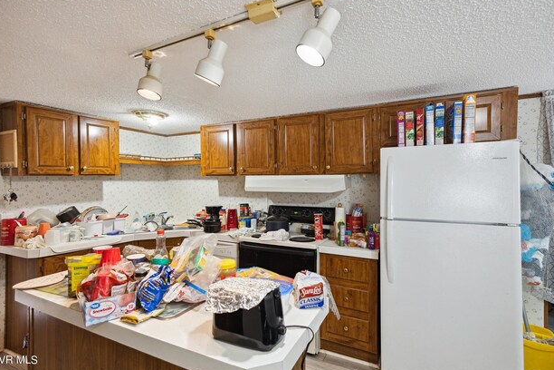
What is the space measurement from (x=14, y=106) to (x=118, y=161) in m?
0.99

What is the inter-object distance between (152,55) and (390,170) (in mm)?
1702

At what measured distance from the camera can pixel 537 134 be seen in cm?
223

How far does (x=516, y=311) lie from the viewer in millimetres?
1632

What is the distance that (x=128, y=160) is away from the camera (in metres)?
3.32

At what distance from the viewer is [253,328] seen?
837mm

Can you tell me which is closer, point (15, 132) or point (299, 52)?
point (299, 52)

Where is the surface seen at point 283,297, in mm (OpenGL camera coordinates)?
(30, -492, -1176)

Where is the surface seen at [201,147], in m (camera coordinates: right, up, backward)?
(-0.95, 0.47, -3.40)

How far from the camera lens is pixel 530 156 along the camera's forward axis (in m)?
2.25

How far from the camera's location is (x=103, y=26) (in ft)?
4.15

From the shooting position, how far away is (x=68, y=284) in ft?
4.17

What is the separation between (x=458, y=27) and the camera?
126 centimetres

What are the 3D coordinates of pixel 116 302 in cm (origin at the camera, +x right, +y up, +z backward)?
(-61, -45, -104)

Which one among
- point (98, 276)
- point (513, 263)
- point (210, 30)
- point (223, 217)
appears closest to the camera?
point (98, 276)

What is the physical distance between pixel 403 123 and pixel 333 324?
6.03ft

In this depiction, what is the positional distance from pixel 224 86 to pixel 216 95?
25 cm

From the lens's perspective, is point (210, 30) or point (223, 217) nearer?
point (210, 30)

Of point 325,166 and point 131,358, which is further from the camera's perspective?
point 325,166

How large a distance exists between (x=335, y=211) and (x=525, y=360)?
1.76 metres

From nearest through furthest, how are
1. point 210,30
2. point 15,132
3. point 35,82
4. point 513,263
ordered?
point 210,30, point 513,263, point 35,82, point 15,132

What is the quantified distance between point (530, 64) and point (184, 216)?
403 cm

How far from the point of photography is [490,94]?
205 centimetres
